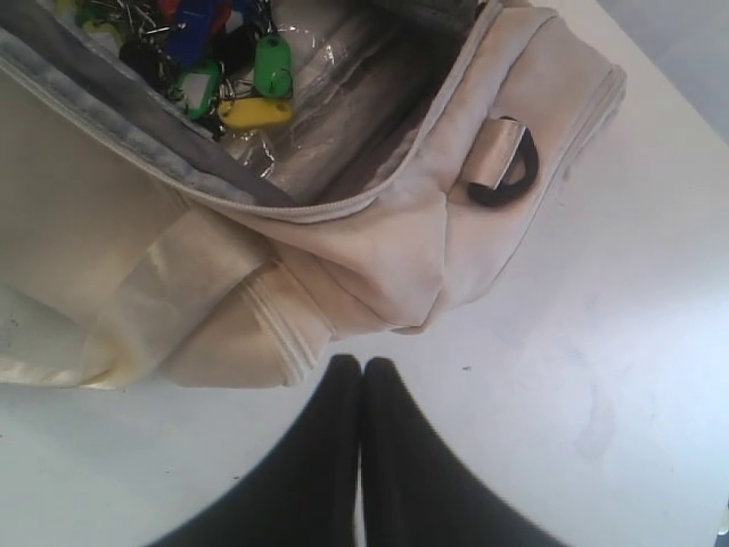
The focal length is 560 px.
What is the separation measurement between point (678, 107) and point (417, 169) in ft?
1.527

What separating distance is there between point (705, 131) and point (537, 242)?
27.8 centimetres

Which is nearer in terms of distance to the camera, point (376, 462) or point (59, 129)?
point (376, 462)

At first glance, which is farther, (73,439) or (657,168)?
(657,168)

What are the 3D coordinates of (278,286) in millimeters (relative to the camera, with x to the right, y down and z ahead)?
(-38, 17, 255)

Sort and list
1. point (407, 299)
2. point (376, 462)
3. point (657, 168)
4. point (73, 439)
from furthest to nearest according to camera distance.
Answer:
1. point (657, 168)
2. point (73, 439)
3. point (407, 299)
4. point (376, 462)

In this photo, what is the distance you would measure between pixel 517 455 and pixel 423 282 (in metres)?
0.226

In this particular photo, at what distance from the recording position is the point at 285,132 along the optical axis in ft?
1.148

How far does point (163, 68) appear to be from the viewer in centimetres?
32.4

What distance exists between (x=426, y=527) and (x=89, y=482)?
1.011 feet

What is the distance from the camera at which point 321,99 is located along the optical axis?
1.225 ft

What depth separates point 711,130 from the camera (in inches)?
23.83

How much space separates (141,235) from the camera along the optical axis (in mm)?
261

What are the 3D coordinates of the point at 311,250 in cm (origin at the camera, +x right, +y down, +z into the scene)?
(-2.2, 0.0, 23.6)

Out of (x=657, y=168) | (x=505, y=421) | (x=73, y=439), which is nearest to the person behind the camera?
(x=73, y=439)

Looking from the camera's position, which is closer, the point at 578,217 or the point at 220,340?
the point at 220,340

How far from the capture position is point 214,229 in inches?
9.61

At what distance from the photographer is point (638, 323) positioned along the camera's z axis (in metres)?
0.485

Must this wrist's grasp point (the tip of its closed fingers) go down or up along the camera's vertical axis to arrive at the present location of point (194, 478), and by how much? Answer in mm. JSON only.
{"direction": "down", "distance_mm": 101}

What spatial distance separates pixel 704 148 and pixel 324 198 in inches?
17.96

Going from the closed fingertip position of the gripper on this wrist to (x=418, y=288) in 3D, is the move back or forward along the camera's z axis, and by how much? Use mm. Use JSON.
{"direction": "forward", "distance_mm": 125}

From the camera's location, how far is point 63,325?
0.315 m

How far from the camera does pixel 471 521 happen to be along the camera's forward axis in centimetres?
6.4

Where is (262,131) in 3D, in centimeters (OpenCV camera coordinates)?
(-6.0, -7.1, 33.8)

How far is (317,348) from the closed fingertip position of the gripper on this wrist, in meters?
0.142

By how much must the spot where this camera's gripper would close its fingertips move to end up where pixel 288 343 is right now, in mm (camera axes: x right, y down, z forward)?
(-33, 11, 134)
